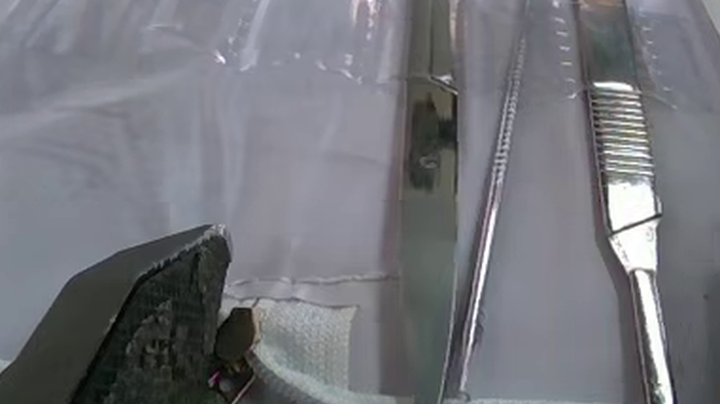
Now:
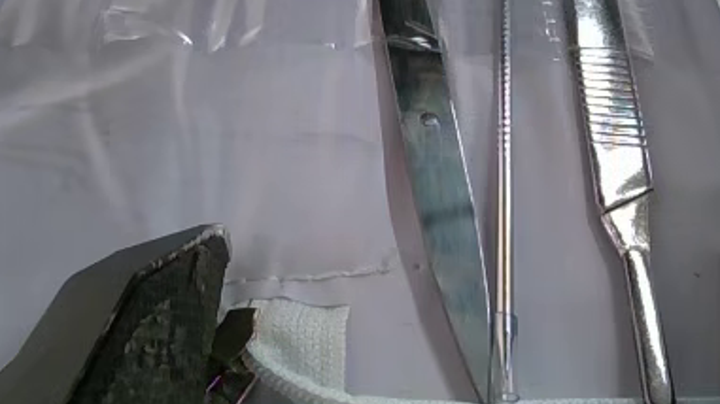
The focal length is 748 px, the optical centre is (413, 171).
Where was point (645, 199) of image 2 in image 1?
[653, 223]
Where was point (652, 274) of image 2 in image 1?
[659, 293]
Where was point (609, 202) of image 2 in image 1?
[616, 226]
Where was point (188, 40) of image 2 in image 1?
[221, 59]
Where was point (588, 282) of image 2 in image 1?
[594, 300]
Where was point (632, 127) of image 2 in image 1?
[640, 159]
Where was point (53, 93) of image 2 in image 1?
[88, 98]
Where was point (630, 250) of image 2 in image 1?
[636, 269]
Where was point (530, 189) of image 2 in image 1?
[540, 212]
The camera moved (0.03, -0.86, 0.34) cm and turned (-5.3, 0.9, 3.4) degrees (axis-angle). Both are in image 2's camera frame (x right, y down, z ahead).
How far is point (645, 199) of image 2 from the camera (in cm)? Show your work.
In image 1: (653, 223)
Lens distortion: small
With the camera's turn undone = (653, 223) rotated by (5.3, -0.9, -3.4) degrees = (640, 140)
Parallax in y = 140 - 199 = -59 px
Pixels from centre = 140 - 171 = -31 px
Depth = (focal length * move down - pixels from centre * move ahead) / parallax = (748 * (-0.86) - (-31) * 0.34) / (-59) = (-643.28 - (-10.54)) / (-59) = -632.74 / (-59) = 10.7 cm
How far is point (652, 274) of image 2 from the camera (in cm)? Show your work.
In image 1: (659, 293)
Lens distortion: small
With the camera's turn undone = (659, 293) rotated by (5.3, -0.9, -3.4) degrees = (648, 208)
Parallax in y = 208 - 274 = -66 px
Pixels from centre = 208 - 171 = 37 px
Depth = (focal length * move down - pixels from centre * move ahead) / parallax = (748 * (-0.86) - 37 * 0.34) / (-66) = (-643.28 - 12.58) / (-66) = -655.86 / (-66) = 9.9 cm
